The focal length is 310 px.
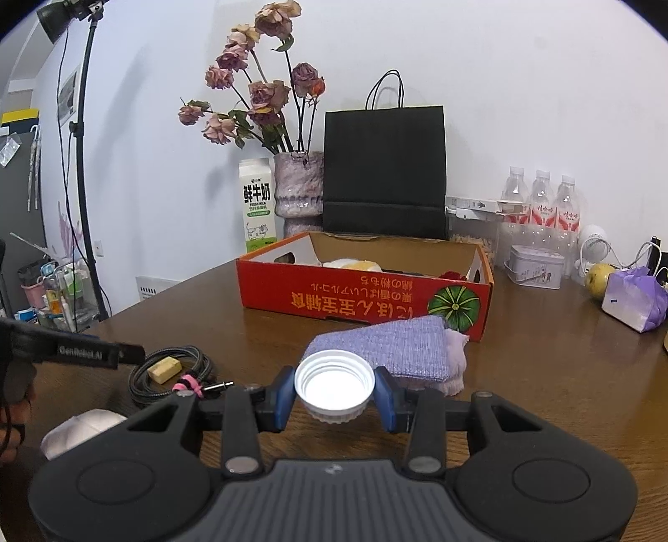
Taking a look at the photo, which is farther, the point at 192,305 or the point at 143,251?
the point at 143,251

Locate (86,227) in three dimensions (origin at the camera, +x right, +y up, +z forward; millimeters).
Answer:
(-708, 209, 654)

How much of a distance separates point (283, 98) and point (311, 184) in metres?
0.202

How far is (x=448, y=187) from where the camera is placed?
63.8 centimetres

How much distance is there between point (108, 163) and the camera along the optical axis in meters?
1.059

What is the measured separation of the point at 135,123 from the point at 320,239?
3.401ft

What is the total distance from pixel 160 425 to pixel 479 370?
0.286 metres

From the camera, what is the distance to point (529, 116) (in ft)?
1.625

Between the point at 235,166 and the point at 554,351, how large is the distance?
0.895 metres

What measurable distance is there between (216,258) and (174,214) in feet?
0.837

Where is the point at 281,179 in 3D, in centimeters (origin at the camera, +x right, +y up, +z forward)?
(-12.1, 27.2, 64.8)

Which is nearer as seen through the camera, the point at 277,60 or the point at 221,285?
the point at 221,285

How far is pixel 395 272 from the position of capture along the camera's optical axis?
57.6 cm

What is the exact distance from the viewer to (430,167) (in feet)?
1.742

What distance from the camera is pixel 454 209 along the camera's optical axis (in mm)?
550

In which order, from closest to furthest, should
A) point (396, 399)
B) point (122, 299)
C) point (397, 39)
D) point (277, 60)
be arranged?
1. point (396, 399)
2. point (397, 39)
3. point (277, 60)
4. point (122, 299)

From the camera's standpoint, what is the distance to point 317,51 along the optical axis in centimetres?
61.1

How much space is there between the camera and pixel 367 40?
22.02 inches

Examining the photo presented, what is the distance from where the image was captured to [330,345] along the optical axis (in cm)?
21.9

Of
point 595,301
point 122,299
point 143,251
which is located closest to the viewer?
point 595,301

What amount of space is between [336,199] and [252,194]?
189mm

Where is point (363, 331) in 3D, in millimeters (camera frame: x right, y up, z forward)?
(22, -24, 240)
